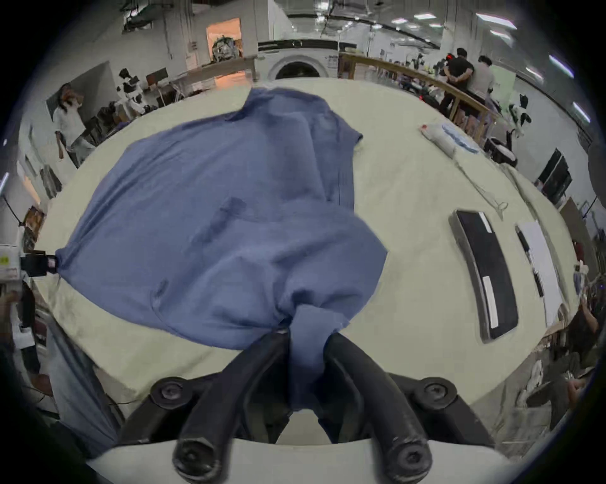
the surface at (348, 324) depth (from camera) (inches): 5.2
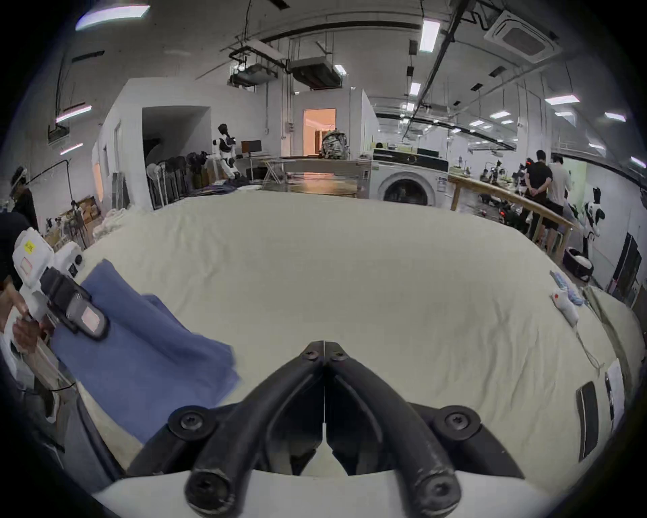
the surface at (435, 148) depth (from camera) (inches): 234.7
